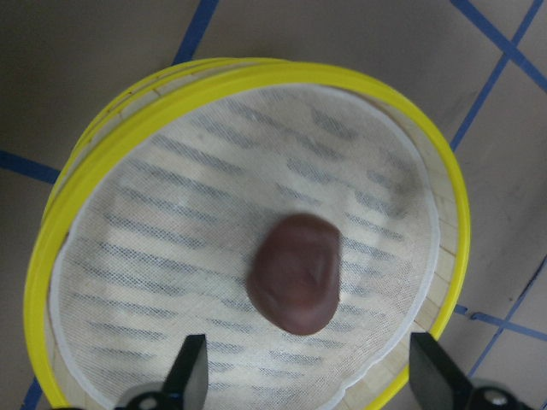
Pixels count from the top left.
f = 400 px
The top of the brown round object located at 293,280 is 0.104 m above the floor.
